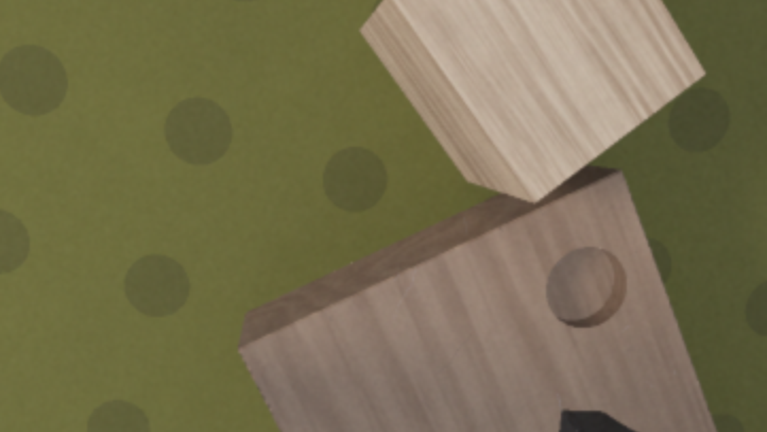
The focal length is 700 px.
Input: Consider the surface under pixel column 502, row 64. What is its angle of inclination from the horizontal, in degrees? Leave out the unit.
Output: 0
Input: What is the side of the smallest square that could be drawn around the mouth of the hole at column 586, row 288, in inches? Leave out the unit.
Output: 0.8
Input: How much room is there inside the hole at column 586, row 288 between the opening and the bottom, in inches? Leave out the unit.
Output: 0.3
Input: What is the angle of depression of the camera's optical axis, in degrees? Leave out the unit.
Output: 79
